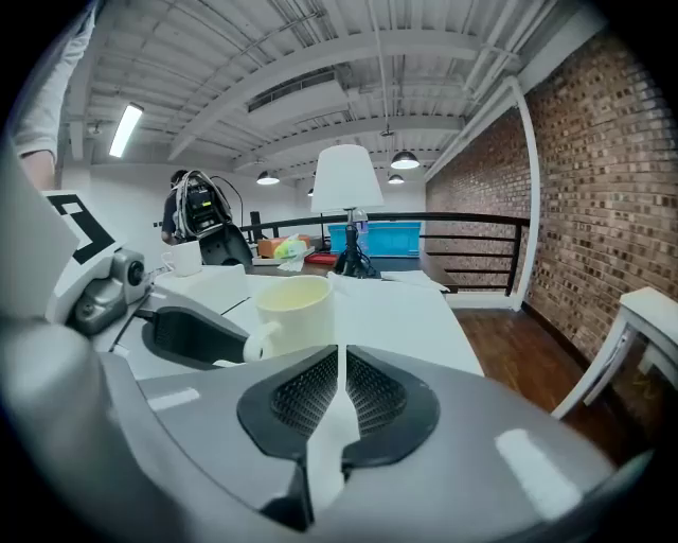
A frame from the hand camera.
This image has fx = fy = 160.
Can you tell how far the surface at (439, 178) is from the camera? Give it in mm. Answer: Roughly 3823 mm
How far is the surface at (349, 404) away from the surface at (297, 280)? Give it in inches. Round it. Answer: Roughly 6 in
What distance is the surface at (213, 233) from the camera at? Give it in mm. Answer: Roughly 788 mm
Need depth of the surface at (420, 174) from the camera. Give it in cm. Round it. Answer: Roughly 466 cm
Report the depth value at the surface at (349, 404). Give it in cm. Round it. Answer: Roughly 12 cm
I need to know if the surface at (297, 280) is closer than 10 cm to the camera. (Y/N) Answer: N
